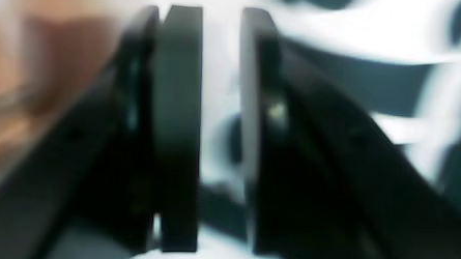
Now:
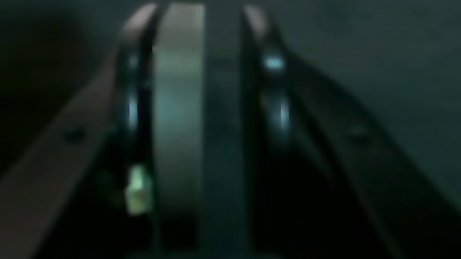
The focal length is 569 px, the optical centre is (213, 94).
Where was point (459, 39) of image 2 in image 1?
out of view
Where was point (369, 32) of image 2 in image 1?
out of view
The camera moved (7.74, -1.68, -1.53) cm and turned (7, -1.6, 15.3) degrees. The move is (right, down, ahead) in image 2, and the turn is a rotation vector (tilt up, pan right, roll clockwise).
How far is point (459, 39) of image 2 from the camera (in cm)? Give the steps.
Same point in image 1: out of view, so can't triangulate
Depth by eye ~ 20.6 cm
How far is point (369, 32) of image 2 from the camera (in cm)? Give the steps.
Same point in image 1: out of view, so can't triangulate
Depth by eye ~ 20.5 cm
